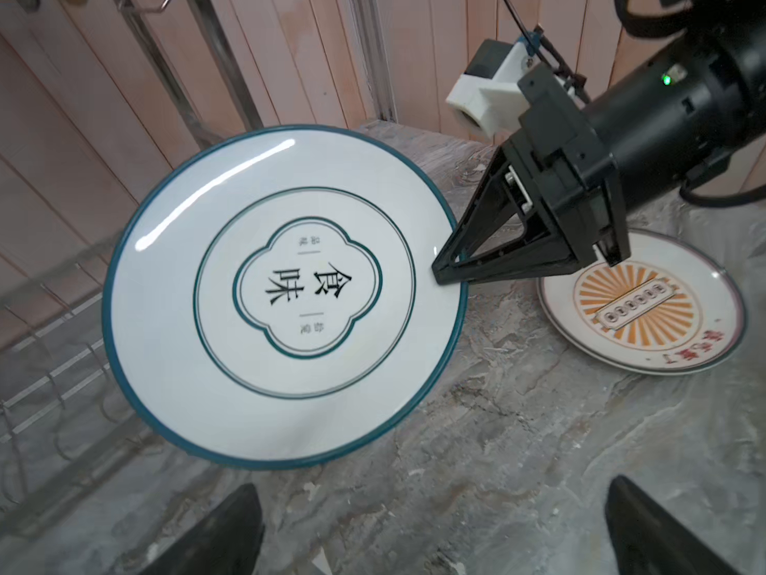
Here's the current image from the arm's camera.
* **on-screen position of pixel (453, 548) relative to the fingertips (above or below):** Below
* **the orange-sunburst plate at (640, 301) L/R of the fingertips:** Right
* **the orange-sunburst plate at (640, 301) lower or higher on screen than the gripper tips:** Higher
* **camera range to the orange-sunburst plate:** 34 centimeters
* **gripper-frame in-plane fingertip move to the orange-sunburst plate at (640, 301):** Right: 21 centimeters, down: 7 centimeters
